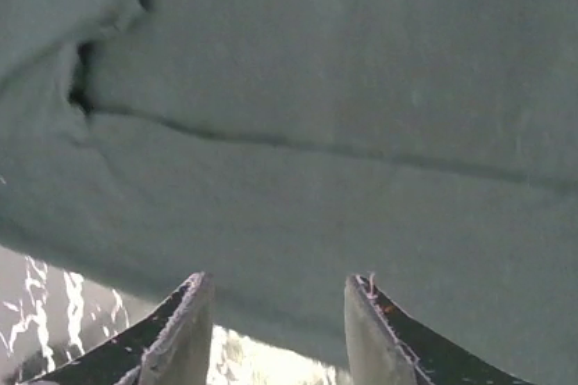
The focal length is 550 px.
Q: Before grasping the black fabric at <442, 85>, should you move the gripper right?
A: yep
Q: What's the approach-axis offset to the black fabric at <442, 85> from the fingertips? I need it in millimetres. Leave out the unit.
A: 165
